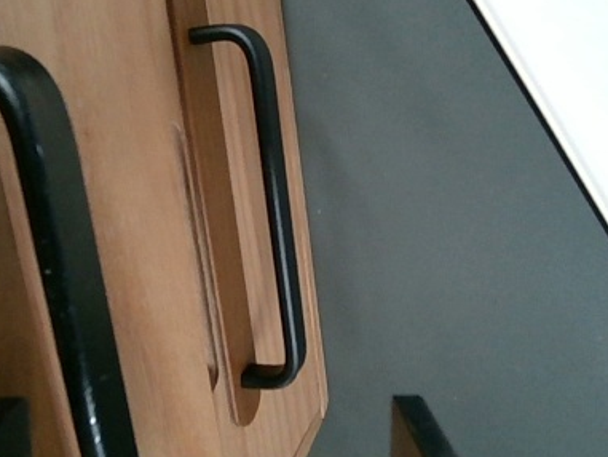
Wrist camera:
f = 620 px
Query: How far ahead of the fingertips is the thin black handle at x=260, y=377, measured along the gripper's pointing direction? (in meters)
Result: 0.136 m along the approach axis.
Query: Looking at the image, is the thin black handle at x=260, y=377 situated on the gripper's left or right?
Result: I'm going with right.
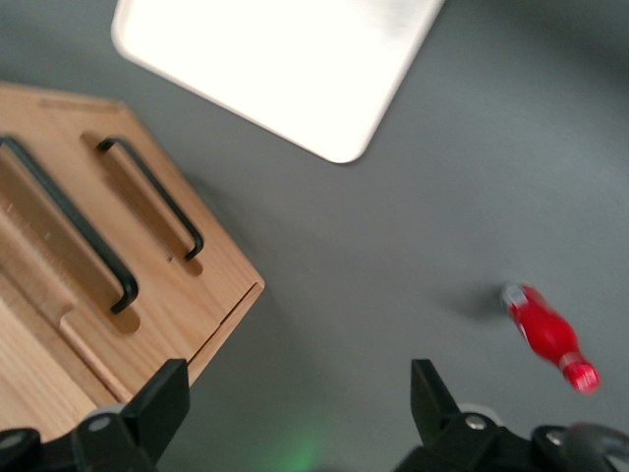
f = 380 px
Query: How far ahead of the fingertips is the thin black handle at x=90, y=235, measured along the gripper's pointing direction? (in meters)
Result: 0.161 m along the approach axis.
Query: Looking at the image, is the thin black handle at x=90, y=235 situated on the gripper's left or right?
Result: I'm going with left.
